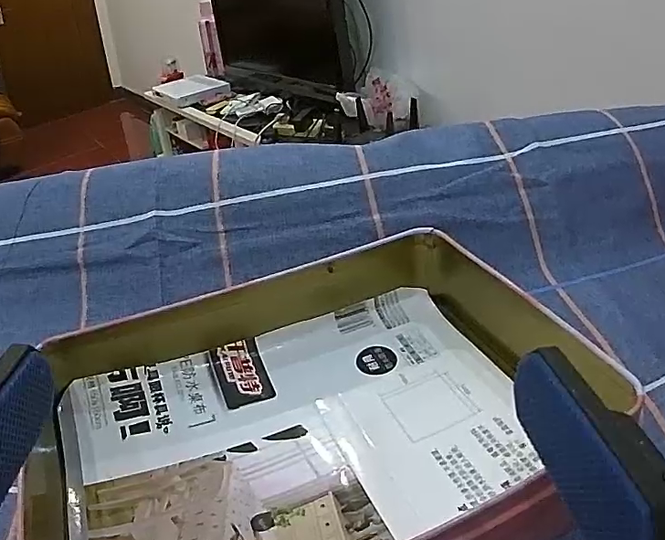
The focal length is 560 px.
the spot at (115, 144) distance to camera: 3.22 m
the spot at (99, 286) distance to camera: 0.31 m
the spot at (369, 457) camera distance: 0.22 m
camera range to the spot at (229, 92): 2.00 m
